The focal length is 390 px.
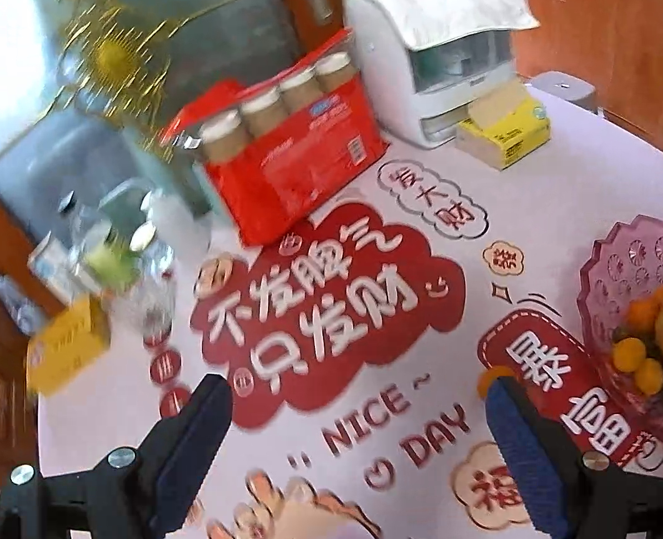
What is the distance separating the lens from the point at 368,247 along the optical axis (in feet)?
1.655

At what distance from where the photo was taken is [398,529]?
0.280 meters

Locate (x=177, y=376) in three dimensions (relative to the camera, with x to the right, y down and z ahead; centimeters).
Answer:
(-20.0, 13.6, 45.7)

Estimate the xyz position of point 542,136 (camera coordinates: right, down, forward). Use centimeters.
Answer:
(33.5, -21.8, 52.4)

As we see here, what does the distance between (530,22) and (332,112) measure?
1.250 ft

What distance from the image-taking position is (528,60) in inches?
71.17

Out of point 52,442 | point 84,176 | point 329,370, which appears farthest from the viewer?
point 84,176

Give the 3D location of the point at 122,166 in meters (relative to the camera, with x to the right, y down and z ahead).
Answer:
(-0.357, -0.177, 0.570)

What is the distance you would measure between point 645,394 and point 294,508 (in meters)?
0.355

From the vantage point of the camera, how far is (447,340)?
388 mm

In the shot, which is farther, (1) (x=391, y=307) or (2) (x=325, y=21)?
(2) (x=325, y=21)

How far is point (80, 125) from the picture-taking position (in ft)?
1.613

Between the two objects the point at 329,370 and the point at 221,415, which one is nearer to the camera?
the point at 221,415

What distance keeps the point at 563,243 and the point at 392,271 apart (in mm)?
224

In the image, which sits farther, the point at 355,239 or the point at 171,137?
the point at 355,239

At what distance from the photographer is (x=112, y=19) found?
419 millimetres

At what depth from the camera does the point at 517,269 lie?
41.7 centimetres

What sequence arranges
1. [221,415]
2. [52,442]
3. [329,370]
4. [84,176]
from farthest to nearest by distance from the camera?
[84,176], [52,442], [329,370], [221,415]

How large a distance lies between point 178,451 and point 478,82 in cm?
62.0

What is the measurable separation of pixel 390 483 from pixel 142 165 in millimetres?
602

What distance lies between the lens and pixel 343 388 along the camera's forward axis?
388 millimetres

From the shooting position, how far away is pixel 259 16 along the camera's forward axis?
20.96 inches

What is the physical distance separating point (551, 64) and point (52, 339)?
2.415 meters
